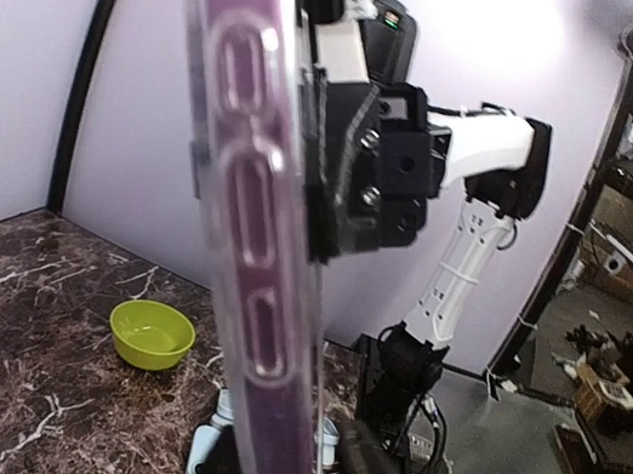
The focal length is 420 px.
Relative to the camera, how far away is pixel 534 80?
0.630m

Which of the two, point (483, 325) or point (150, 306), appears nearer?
point (150, 306)

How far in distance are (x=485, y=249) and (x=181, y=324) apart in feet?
1.335

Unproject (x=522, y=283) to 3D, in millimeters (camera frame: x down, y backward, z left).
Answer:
(91, -736, -397)

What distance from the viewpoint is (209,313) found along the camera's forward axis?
67.1 cm

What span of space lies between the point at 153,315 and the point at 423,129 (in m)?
0.481

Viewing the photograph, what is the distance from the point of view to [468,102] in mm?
660

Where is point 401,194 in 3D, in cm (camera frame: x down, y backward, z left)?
(-1.8, -17.5, -3.7)

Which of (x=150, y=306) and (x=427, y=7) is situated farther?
(x=427, y=7)

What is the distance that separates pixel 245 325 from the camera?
52 mm

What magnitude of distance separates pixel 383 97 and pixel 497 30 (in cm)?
60.5

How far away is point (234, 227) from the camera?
0.048 meters

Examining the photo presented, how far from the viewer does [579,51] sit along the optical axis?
600 millimetres

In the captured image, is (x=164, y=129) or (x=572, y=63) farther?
(x=164, y=129)

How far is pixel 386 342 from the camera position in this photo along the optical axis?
552 millimetres

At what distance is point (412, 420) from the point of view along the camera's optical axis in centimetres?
56.5

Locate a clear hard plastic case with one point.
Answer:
[257, 228]

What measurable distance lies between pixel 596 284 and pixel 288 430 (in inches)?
283.79
